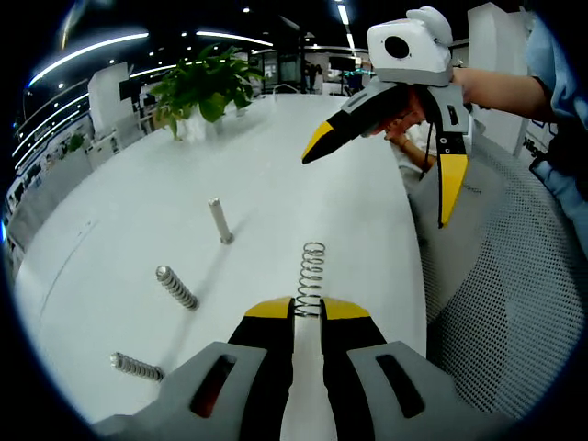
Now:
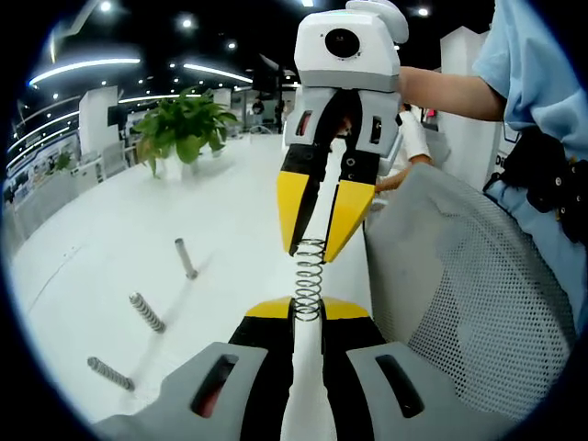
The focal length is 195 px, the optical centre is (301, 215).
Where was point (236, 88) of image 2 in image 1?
[253, 52]
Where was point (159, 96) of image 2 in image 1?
[172, 65]
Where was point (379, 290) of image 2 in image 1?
[427, 257]
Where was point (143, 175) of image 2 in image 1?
[163, 138]
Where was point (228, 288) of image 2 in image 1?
[270, 252]
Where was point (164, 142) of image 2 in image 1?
[186, 102]
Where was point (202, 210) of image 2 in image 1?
[232, 169]
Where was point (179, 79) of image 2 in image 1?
[192, 47]
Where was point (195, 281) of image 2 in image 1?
[231, 246]
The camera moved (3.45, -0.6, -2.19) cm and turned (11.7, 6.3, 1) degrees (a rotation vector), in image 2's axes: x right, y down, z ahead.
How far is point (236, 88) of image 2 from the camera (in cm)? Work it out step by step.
Same point in image 1: (253, 52)
Lens distortion: too large to triangulate
Depth by eye ~ 470.4 cm
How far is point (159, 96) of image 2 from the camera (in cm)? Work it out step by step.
Same point in image 1: (172, 65)
Lens distortion: too large to triangulate
Depth by eye ~ 372.1 cm
